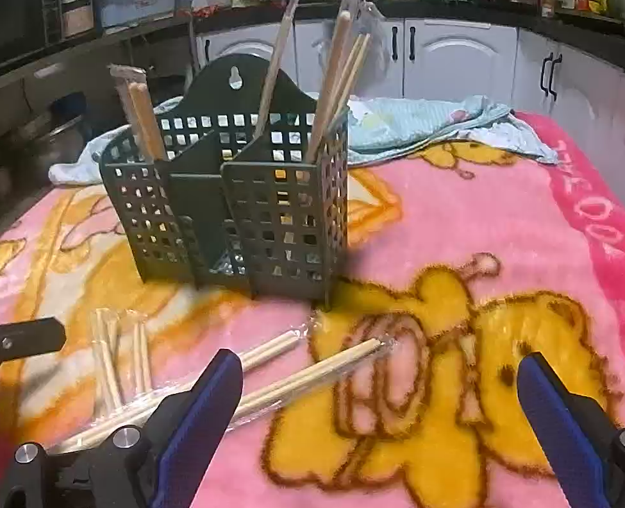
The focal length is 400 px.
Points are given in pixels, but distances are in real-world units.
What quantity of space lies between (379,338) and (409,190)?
0.664ft

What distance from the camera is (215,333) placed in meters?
0.267

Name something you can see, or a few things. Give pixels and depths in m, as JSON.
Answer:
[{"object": "light blue towel", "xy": [435, 121], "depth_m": 0.509}, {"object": "dark green perforated utensil holder", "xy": [236, 198], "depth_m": 0.244}, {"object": "pink cartoon blanket", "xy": [512, 249], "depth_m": 0.299}]

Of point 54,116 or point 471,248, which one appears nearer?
point 471,248

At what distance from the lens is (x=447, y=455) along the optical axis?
0.177 m

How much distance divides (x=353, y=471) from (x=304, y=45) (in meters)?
1.467

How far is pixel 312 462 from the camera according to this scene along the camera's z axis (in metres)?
0.186

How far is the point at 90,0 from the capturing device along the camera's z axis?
2.835ft

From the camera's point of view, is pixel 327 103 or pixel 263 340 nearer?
pixel 327 103

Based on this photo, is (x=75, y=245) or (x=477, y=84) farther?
(x=477, y=84)

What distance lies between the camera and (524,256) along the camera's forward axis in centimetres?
29.0

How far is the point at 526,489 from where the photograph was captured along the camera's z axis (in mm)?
150

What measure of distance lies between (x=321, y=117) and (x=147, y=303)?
8.04 inches

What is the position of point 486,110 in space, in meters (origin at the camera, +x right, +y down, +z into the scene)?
(0.281, -0.241, 0.577)

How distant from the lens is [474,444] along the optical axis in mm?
179

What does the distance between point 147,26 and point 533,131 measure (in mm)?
1277

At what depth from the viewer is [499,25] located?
1096mm

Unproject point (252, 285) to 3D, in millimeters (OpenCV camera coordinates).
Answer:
(-44, 22, 286)
